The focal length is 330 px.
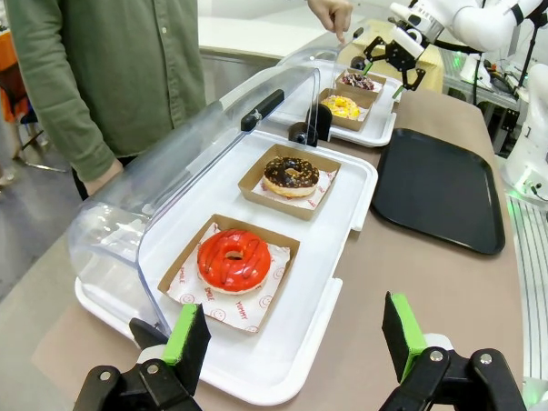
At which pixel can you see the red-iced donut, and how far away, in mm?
[234,259], 403 mm

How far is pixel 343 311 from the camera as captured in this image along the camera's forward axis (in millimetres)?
390

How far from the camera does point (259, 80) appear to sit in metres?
0.40

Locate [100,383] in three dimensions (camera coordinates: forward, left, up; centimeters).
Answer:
(8.0, 5.3, -5.4)

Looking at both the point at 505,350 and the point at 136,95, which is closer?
the point at 505,350

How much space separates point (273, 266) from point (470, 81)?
1.36 meters

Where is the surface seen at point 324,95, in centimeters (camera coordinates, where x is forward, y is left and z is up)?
(80.7, -13.0, 28.3)

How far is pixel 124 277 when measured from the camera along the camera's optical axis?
26.7 cm

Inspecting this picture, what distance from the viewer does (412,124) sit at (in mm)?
796

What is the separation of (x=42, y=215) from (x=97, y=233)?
1984 mm

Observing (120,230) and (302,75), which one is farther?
(302,75)

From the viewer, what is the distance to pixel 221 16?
1.69 meters

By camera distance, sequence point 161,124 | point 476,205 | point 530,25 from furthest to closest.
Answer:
point 530,25 → point 161,124 → point 476,205

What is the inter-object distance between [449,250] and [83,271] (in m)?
0.51

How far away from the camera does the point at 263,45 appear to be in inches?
46.00

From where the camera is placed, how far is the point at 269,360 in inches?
13.24

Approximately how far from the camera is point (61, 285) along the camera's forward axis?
135.9 centimetres

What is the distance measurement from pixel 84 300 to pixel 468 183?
0.72 metres
